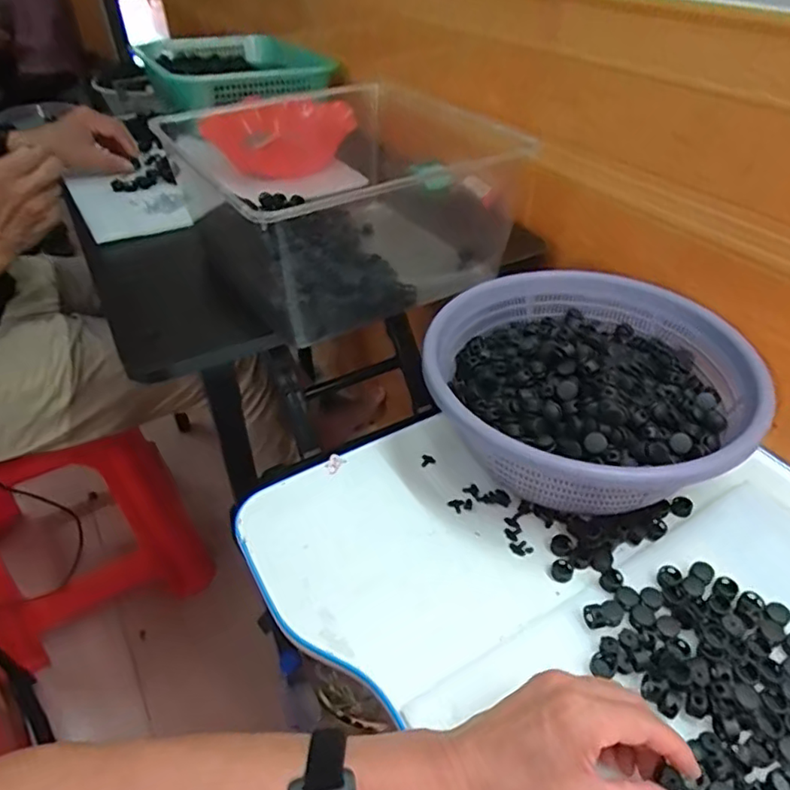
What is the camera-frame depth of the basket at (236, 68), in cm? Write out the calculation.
Edge pixels: (146, 75), (338, 63)
Actual size across the view ≈ 30.2 cm
Size in pixels = √((338 - 146)² + (75 - 63)²) = 192 px
Focal length ≈ 590 px
Distance = focal length × actual size / size in pixels = 590 × 30.2 / 192 = 92.8 cm
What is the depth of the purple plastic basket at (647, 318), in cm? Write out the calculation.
Edge pixels: (426, 388), (774, 388)
Actual size across the view ≈ 32.6 cm
Size in pixels = 774 - 426 = 348 px
Distance = focal length × actual size / size in pixels = 590 × 32.6 / 348 = 55.3 cm
